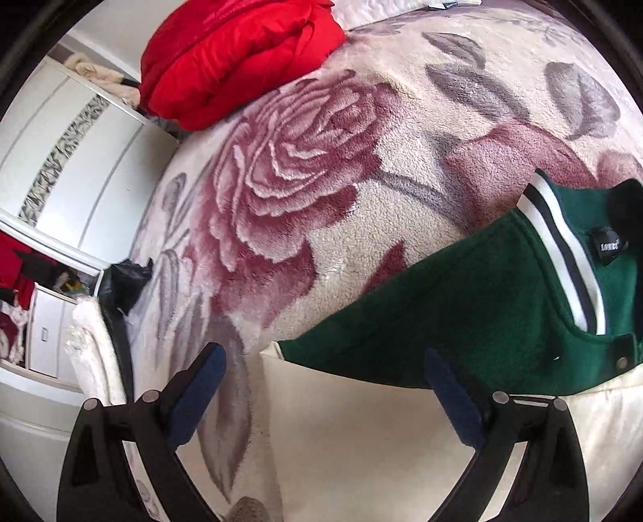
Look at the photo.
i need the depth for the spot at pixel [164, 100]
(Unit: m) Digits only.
0.422

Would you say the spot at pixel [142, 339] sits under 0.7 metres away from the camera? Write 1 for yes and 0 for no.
1

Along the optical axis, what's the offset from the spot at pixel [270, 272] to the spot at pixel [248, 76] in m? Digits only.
0.137

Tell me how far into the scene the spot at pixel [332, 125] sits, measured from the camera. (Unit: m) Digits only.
0.320

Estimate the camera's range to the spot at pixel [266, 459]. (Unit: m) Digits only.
0.195

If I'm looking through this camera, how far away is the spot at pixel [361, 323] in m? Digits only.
0.187

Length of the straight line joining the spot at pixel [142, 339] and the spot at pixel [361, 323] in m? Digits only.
0.485

